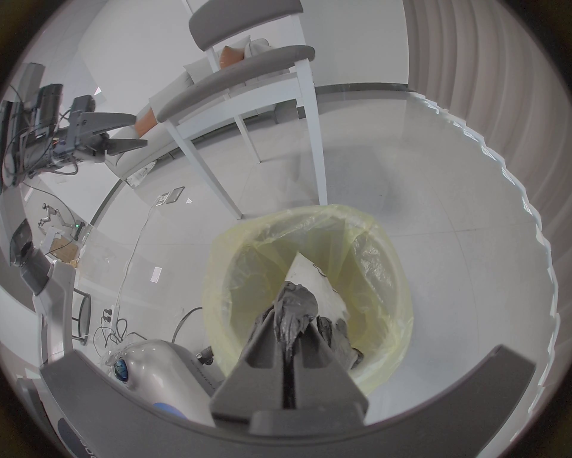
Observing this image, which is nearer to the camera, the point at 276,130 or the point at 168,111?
the point at 168,111

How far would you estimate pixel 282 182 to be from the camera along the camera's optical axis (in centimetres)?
65.7

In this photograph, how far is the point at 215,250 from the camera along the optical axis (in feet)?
0.719

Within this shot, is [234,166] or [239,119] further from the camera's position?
[234,166]

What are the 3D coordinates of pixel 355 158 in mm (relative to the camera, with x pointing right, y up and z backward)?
(313, 323, -624)

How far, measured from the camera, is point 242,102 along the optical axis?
0.826 feet

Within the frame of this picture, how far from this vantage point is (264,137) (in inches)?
39.20

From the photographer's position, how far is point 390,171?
1.741ft

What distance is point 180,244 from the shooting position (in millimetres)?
633

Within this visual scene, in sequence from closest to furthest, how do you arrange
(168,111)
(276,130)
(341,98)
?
1. (168,111)
2. (276,130)
3. (341,98)

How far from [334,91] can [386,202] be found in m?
1.662

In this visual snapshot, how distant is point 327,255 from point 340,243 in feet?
0.130

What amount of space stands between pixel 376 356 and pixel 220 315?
177 millimetres

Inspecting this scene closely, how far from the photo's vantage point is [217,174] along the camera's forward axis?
0.881 meters

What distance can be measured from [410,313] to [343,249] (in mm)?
124

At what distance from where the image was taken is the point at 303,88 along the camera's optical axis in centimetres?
21.7

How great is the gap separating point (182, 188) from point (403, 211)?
1.231m

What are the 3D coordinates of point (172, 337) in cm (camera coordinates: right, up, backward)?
(-40.6, -38.7, -40.1)

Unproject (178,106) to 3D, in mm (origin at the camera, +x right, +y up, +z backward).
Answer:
(-236, 269, -235)

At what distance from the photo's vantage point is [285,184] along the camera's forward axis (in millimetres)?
644

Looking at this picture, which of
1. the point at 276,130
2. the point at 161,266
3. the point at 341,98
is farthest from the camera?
the point at 341,98

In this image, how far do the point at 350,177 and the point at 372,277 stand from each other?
1.655 feet

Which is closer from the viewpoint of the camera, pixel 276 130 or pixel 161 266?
pixel 161 266
